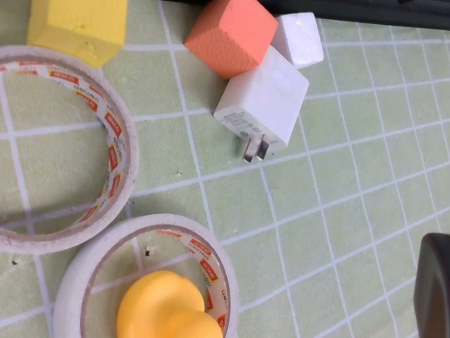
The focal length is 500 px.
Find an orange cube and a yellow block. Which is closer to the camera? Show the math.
Orange cube: pixel (231, 34), depth: about 28.6 cm
Yellow block: pixel (80, 0), depth: about 22.8 cm
Comparison: 22.8 < 28.6
Closer to the camera: yellow block
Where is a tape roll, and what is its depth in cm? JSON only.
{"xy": [60, 67], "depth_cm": 23.8}
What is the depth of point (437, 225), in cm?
44.5
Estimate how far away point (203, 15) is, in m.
0.309
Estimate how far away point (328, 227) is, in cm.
35.6
